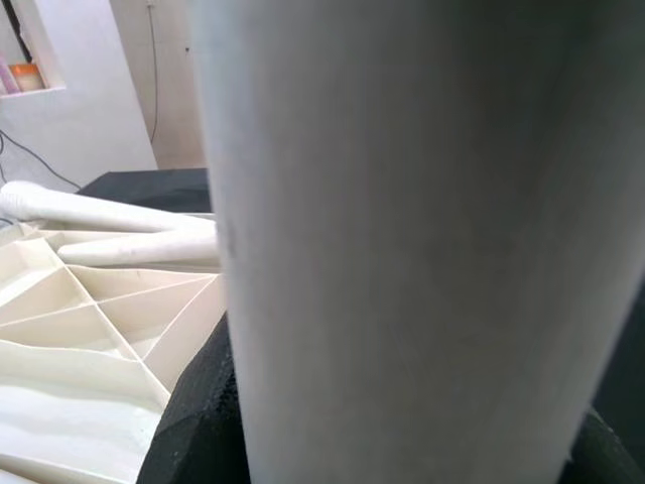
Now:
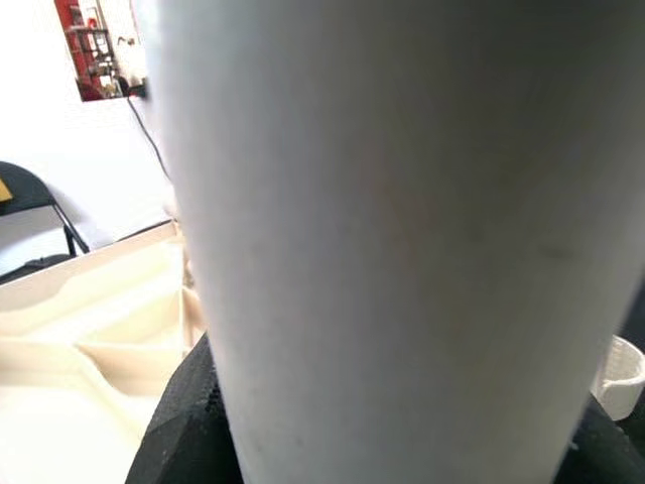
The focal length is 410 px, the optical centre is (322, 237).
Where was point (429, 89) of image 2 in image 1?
out of view
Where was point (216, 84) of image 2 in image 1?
out of view
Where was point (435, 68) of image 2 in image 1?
out of view
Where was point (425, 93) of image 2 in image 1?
out of view
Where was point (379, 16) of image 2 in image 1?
out of view
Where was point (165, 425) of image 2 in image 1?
on the gripper
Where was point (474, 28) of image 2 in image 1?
out of view
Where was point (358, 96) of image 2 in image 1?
out of view
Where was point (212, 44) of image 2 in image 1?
out of view
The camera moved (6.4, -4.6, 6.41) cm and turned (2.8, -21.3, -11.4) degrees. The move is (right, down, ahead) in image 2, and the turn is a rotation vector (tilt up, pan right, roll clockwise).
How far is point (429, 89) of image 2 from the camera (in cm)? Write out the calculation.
Match in image 1: out of view, so can't triangulate
Depth: about 4.2 cm
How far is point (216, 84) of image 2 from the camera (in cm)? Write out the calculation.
Match in image 1: out of view, so can't triangulate
Depth: about 4.7 cm
